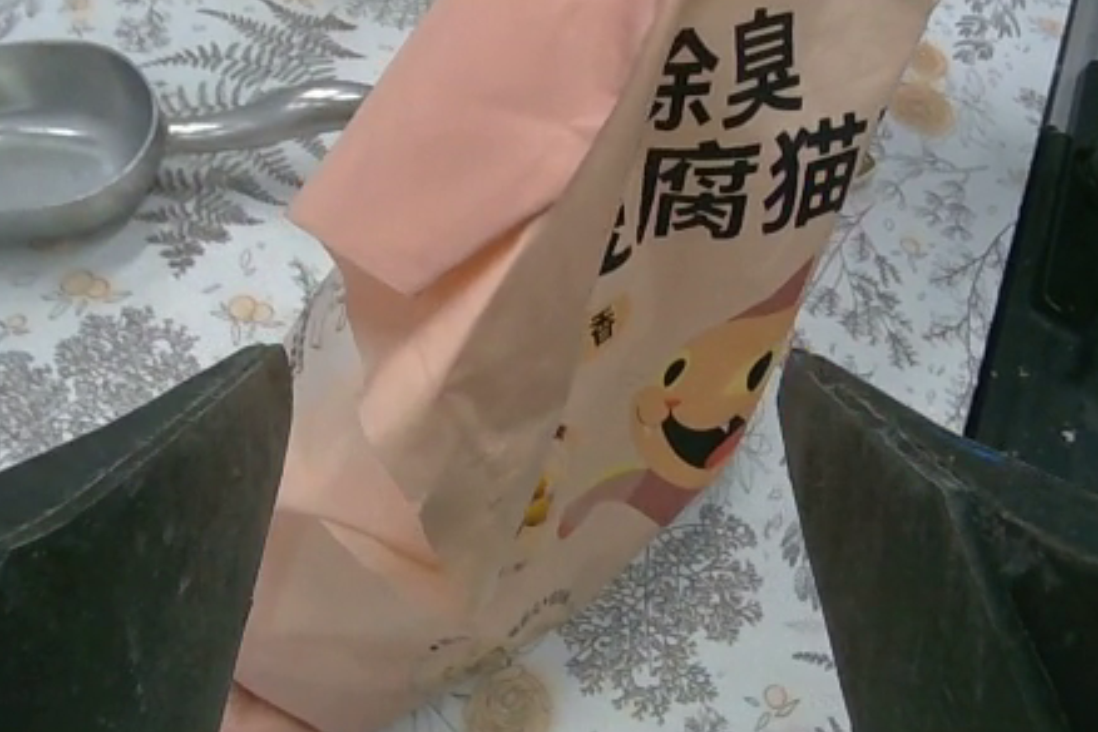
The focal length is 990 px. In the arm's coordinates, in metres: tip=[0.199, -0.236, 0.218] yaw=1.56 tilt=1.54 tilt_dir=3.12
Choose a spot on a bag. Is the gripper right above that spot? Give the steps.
Bag: pixel (577, 201)
Where the gripper would land: (535, 373)
Gap right in the picture: about -0.001 m
Gap up in the picture: about 0.004 m
Picture right, in the arm's axes = (cos(yaw), sin(yaw)) = (cos(1.56), sin(1.56)) = (0.011, 1.000)
Picture up, in the arm's axes = (-sin(yaw), cos(yaw)) = (-1.000, 0.011)
Move = gap right * picture right + gap up * picture up = -0.001 * (0.011, 1.000) + 0.004 * (-1.000, 0.011) = (-0.004, -0.001) m
New position = tip + move = (0.199, -0.236) + (-0.004, -0.001) = (0.195, -0.237) m
Length of the move = sqrt((-0.004)^2 + (-0.001)^2) = 0.004 m
Lined up (within 0.02 m)? 0.004 < 0.02, so yes
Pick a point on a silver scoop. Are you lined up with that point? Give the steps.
Silver scoop: pixel (31, 139)
Where the gripper would land: (535, 373)
Gap right in the picture: about -0.169 m
Gap up in the picture: about 0.195 m
Picture right, in the arm's axes = (cos(yaw), sin(yaw)) = (cos(1.56), sin(1.56)) = (0.011, 1.000)
Picture up, in the arm's axes = (-sin(yaw), cos(yaw)) = (-1.000, 0.011)
Move = gap right * picture right + gap up * picture up = -0.169 * (0.011, 1.000) + 0.195 * (-1.000, 0.011) = (-0.197, -0.167) m
New position = tip + move = (0.199, -0.236) + (-0.197, -0.167) = (0.002, -0.403) m
Length of the move = sqrt((-0.197)^2 + (-0.167)^2) = 0.258 m
Lined up (within 0.02 m)? 0.258 >= 0.02, so no
